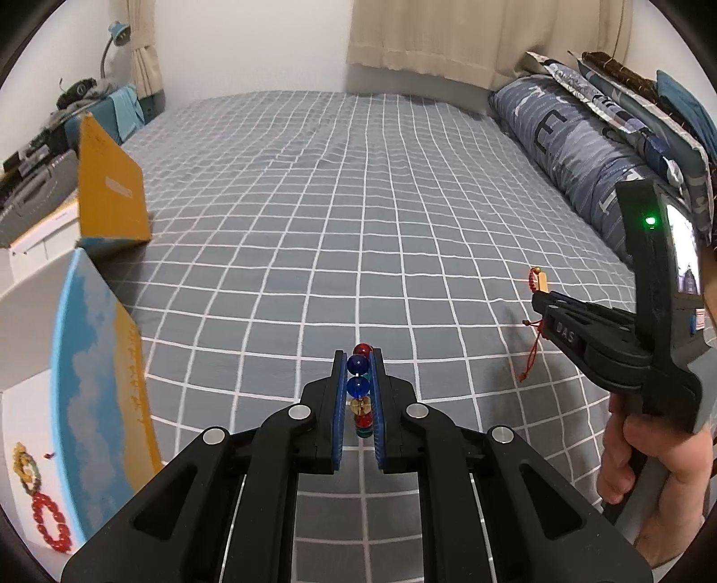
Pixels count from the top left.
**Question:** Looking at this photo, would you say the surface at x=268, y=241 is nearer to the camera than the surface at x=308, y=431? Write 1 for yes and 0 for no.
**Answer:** 0

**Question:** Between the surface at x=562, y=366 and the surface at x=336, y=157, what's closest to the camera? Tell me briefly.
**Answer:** The surface at x=562, y=366.

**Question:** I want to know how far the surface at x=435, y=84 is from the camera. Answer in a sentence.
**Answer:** It's roughly 82.9 centimeters from the lens.

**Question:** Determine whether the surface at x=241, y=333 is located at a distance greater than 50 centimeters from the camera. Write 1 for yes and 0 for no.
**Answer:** 0

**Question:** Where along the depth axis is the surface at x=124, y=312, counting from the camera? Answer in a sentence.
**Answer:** The depth is 19.1 centimeters.

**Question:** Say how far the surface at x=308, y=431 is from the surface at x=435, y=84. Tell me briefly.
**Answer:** approx 120.4 centimeters

